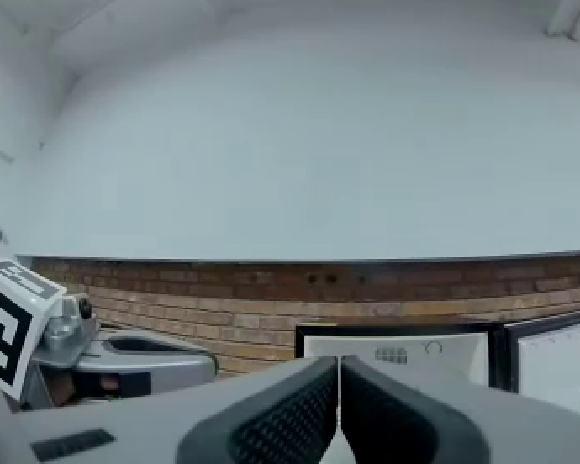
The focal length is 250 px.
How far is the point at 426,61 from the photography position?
0.93 m

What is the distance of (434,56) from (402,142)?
55.3 cm

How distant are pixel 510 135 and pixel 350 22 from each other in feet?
3.29

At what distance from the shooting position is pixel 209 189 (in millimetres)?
1026

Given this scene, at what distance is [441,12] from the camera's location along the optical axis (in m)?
1.00

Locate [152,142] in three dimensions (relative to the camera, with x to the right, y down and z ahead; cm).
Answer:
(-71.2, -45.2, 121.6)

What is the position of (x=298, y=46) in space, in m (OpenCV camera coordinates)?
(0.013, -0.950, 1.138)

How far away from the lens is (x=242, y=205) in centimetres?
95.9

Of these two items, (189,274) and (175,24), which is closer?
(189,274)

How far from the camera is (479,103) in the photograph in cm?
80.6

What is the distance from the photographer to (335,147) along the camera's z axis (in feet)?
3.02

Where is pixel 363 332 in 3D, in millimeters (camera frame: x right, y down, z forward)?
(143, 201, 468)

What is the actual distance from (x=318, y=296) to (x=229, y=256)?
356 mm

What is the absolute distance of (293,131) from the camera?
0.99m

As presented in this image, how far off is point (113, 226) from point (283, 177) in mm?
878

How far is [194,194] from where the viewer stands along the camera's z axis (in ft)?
3.42

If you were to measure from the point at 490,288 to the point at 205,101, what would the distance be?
150.0 centimetres

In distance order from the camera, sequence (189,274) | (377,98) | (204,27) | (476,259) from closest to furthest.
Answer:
(476,259), (377,98), (189,274), (204,27)

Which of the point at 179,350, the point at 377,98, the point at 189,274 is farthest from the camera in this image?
the point at 189,274

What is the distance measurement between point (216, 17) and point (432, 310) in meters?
2.13

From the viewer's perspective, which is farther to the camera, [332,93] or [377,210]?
[332,93]

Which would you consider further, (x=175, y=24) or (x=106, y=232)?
(x=175, y=24)

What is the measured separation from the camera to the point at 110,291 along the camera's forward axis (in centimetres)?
122.4
